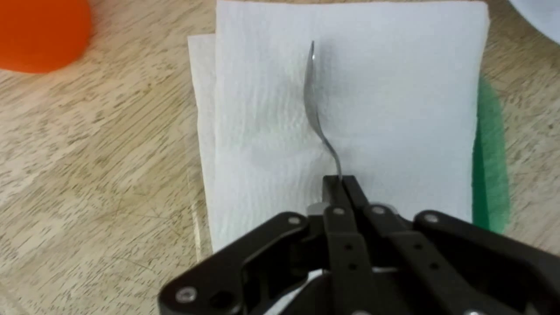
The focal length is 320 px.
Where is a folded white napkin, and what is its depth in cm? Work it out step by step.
Pixel: (402, 110)
Opposite edges: (198, 125), (476, 126)
Apparent size = sqrt((476 - 198)^2 + (126 - 125)^2) = 278 px
Physical size: about 15.5 cm
Depth = focal length * physical size / apparent size = 320 * 15.5 / 278 = 17.8 cm
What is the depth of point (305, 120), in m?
0.175
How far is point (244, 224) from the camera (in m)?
0.174
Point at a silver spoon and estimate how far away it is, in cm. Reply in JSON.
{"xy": [310, 98], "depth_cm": 17.5}
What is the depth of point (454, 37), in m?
0.177
